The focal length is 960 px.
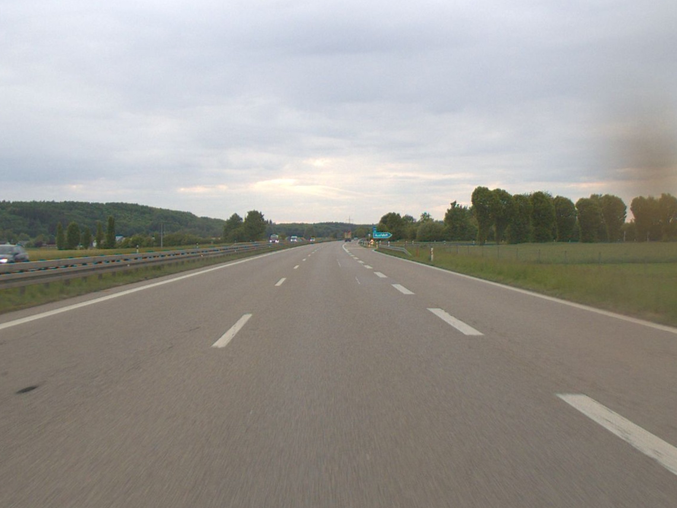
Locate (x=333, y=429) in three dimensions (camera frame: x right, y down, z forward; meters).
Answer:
(-0.04, 1.35, 7.72)

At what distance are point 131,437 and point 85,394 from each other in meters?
2.26

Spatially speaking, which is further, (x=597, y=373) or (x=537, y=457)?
(x=597, y=373)

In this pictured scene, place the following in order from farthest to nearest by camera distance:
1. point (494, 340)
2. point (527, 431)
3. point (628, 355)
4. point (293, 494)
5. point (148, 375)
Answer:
1. point (494, 340)
2. point (628, 355)
3. point (148, 375)
4. point (527, 431)
5. point (293, 494)

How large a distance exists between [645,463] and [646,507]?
1.21 metres

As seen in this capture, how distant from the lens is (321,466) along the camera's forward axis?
21.5ft

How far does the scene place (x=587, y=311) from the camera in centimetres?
2040

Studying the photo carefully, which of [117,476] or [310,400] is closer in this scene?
[117,476]

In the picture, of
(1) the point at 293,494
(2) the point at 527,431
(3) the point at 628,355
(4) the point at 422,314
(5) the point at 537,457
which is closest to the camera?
(1) the point at 293,494

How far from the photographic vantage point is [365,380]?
34.1ft

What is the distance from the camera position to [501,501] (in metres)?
5.70

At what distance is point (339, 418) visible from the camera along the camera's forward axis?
8252 millimetres

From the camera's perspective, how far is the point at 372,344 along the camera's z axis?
14.0 metres

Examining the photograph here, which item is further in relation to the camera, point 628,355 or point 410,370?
point 628,355

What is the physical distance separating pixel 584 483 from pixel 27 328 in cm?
1238

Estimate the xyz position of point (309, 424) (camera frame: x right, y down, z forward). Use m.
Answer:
(-0.24, 1.34, 7.96)

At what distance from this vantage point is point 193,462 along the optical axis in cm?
660

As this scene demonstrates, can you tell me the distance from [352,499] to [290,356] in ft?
22.4

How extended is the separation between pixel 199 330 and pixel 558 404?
26.8 ft

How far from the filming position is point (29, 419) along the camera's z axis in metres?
8.18

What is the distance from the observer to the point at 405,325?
1715cm

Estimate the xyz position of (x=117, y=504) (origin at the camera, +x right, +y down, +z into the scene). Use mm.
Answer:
(-1281, 1385, 5599)

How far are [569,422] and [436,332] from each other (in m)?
7.83
